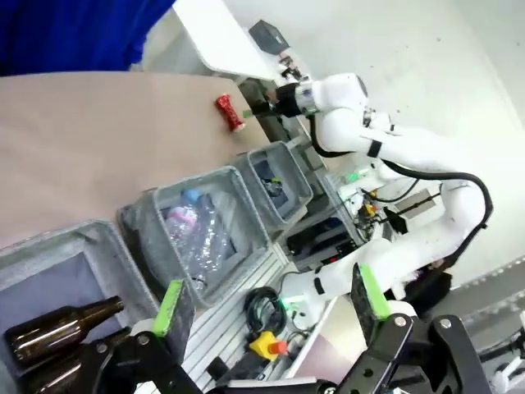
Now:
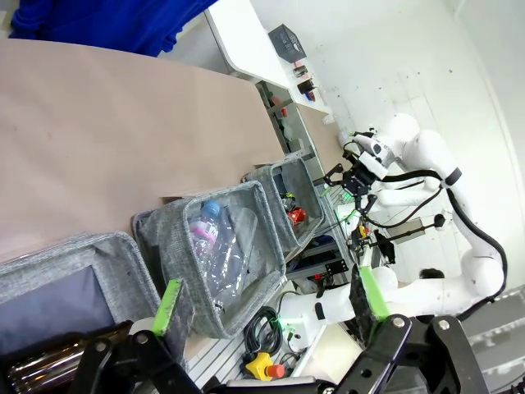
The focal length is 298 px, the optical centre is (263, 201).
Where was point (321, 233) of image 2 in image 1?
[328, 216]
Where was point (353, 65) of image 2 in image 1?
[341, 48]
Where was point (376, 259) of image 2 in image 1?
[387, 236]
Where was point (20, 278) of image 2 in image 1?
[22, 266]
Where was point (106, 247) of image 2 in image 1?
[93, 234]
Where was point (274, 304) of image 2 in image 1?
[276, 285]
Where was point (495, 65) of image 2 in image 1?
[480, 27]
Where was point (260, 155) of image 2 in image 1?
[241, 145]
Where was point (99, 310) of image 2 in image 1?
[91, 288]
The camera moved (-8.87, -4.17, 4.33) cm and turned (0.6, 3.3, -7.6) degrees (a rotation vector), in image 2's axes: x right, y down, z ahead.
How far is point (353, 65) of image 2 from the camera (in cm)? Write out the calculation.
Match in image 1: (341, 48)
Lens distortion: too large to triangulate
Depth by eye ≈ 304.5 cm
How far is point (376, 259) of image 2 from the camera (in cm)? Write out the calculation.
Match in image 1: (387, 236)
Lens distortion: too large to triangulate
Depth by eye ≈ 224.8 cm
